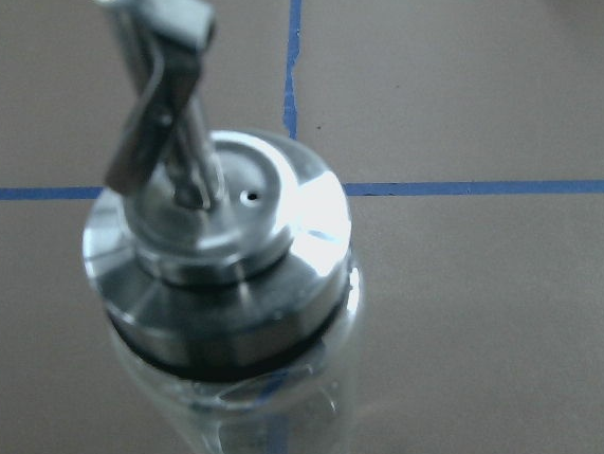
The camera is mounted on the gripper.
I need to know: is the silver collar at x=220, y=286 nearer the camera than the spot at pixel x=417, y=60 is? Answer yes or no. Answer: yes
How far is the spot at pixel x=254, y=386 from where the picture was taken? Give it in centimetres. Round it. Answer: 9 cm
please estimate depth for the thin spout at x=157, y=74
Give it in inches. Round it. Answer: 3 in
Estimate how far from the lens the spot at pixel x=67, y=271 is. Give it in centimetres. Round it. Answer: 28 cm
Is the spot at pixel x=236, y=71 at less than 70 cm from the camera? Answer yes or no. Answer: yes
